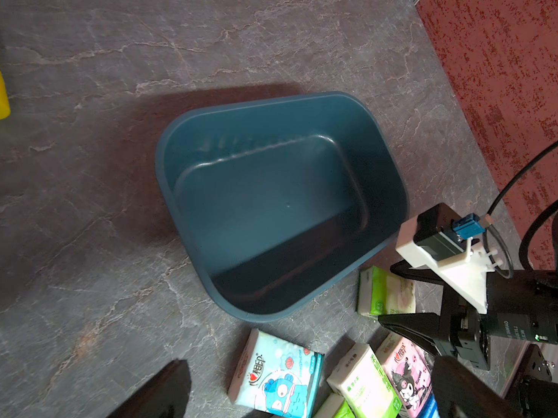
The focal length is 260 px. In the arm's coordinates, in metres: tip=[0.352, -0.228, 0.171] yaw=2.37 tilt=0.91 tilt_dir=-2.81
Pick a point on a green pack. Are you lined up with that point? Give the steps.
Green pack: pixel (381, 291)
Going straight down, the gripper lands at: (221, 339)
Offset right in the image ≈ 0.170 m
Offset up in the image ≈ 0.042 m
Image right, in the arm's axes = (cos(yaw), sin(yaw)) = (cos(2.37), sin(2.37)) = (-0.717, 0.697)
Image up, in the arm's axes = (-sin(yaw), cos(yaw)) = (-0.697, -0.717)
Move = offset right · image right + offset up · image up = 0.170 · (-0.717, 0.697) + 0.042 · (-0.697, -0.717) = (-0.151, 0.088) m
New position = tip + move = (0.352, -0.228) + (-0.151, 0.088) = (0.201, -0.140) m
Length of the move = √((-0.151)² + 0.088²) = 0.175 m
Lined up (within 0.02 m)? 0.175 ≥ 0.02, so no
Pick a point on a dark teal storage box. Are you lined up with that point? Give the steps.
Dark teal storage box: pixel (264, 129)
Going straight down, the gripper lands at: (221, 339)
Offset right in the image ≈ 0.017 m
Offset up in the image ≈ 0.191 m
Image right, in the arm's axes = (cos(yaw), sin(yaw)) = (cos(2.37), sin(2.37)) = (-0.717, 0.697)
Image up, in the arm's axes = (-sin(yaw), cos(yaw)) = (-0.697, -0.717)
Move = offset right · image right + offset up · image up = 0.017 · (-0.717, 0.697) + 0.191 · (-0.697, -0.717) = (-0.145, -0.125) m
New position = tip + move = (0.352, -0.228) + (-0.145, -0.125) = (0.207, -0.353) m
Length of the move = √((-0.145)² + (-0.125)²) = 0.191 m
Lined up (within 0.02 m)? 0.191 ≥ 0.02, so no
